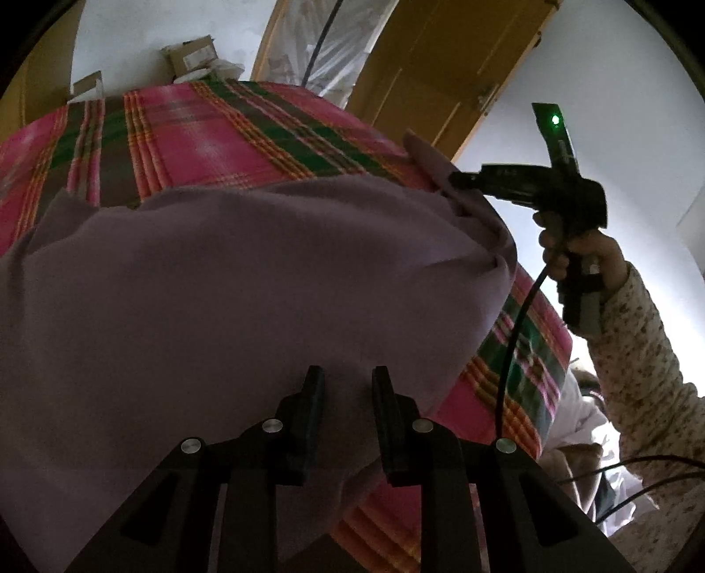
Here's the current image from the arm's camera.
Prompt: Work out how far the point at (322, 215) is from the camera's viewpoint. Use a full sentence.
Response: The camera's distance to the point at (322, 215) comes out to 15.6 centimeters.

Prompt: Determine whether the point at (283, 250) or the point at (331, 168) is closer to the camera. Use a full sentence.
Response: Comparing the point at (283, 250) with the point at (331, 168), the nearer to the camera is the point at (283, 250).

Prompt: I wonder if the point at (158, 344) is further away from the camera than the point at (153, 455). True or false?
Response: true

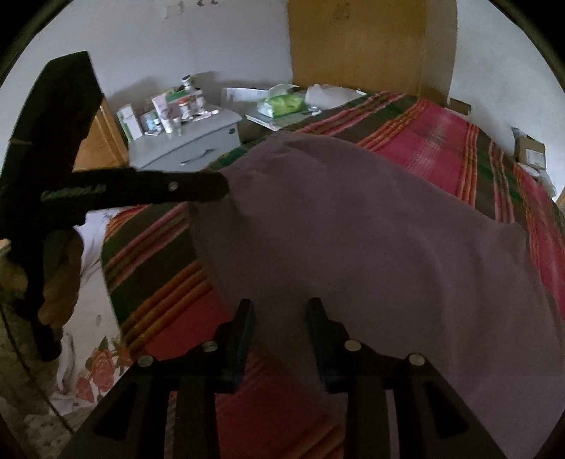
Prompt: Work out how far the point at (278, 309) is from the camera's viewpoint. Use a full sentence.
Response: The camera's distance to the point at (278, 309) comes out to 12.5 centimeters.

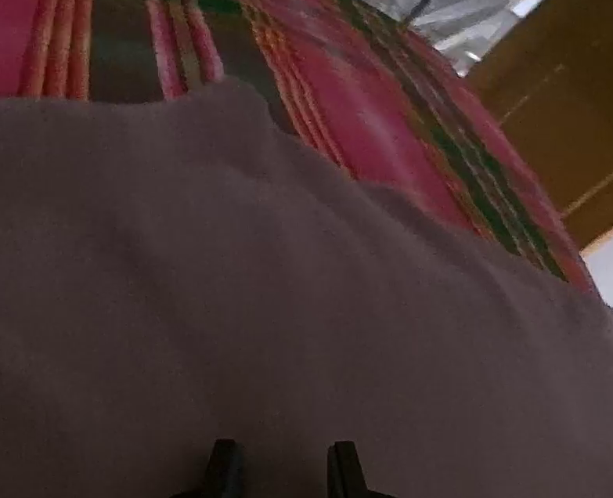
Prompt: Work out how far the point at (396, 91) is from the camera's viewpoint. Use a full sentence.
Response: The camera's distance to the point at (396, 91) comes out to 39.6 centimeters.

